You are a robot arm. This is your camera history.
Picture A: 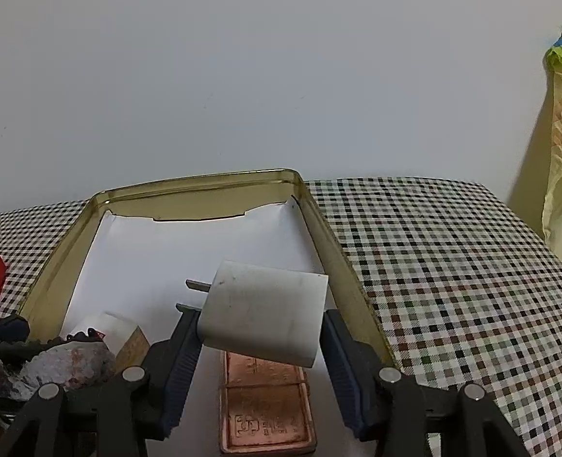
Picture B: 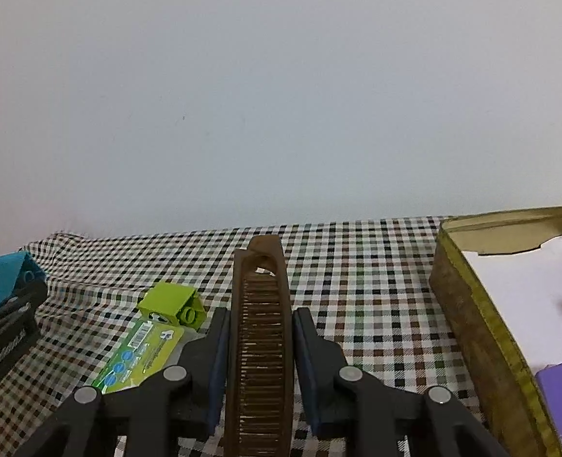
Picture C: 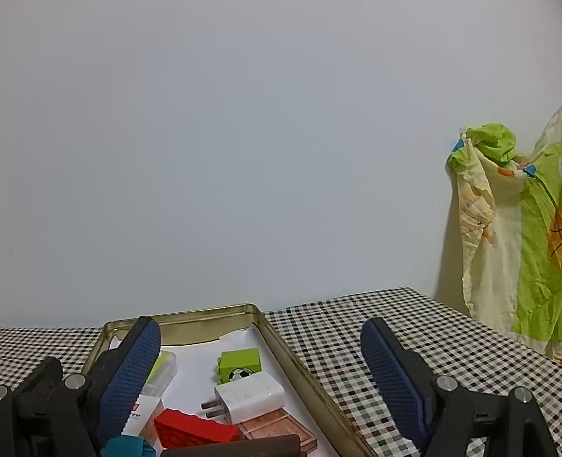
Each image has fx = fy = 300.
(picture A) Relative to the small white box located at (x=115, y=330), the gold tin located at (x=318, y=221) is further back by 0.071 m.
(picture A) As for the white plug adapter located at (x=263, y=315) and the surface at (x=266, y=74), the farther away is the surface at (x=266, y=74).
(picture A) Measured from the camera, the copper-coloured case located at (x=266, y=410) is 0.119 m away.
